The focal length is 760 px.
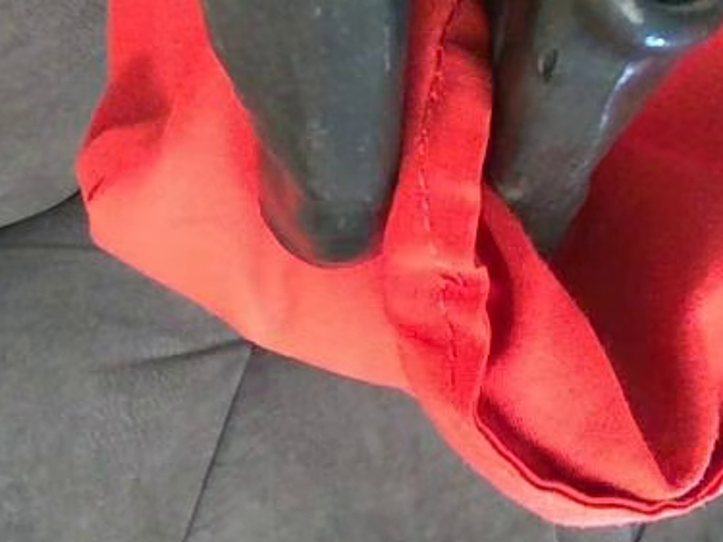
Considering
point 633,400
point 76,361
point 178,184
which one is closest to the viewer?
point 633,400

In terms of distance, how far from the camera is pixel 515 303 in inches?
2.70

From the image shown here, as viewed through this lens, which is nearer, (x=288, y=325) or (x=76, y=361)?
(x=288, y=325)

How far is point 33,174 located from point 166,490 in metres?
0.196

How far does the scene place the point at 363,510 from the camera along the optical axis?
1.681ft

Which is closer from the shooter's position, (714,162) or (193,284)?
(714,162)

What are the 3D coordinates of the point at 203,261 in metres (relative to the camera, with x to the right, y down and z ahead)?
(-0.024, -0.001, 0.117)

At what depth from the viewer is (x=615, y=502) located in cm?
7.2

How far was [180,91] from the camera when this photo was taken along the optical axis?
102 millimetres

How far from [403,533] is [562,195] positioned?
49.4cm

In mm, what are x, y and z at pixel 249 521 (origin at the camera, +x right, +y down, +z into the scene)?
(-69, 155, 475)

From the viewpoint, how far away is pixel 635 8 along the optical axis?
0.054 m

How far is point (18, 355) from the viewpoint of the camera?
0.425 metres

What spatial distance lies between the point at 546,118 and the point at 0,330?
426mm

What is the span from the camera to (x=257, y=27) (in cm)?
5.6

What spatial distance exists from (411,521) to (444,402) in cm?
48.8

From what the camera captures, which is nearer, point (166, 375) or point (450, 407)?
point (450, 407)

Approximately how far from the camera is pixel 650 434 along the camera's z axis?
76 mm

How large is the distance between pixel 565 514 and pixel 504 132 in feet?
0.126

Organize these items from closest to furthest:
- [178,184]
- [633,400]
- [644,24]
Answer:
[644,24] < [633,400] < [178,184]

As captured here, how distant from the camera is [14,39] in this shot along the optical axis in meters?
0.339

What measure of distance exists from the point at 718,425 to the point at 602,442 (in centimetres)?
1.5

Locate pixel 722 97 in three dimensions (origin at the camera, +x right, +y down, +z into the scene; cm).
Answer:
(4.7, -2.3, 9.6)
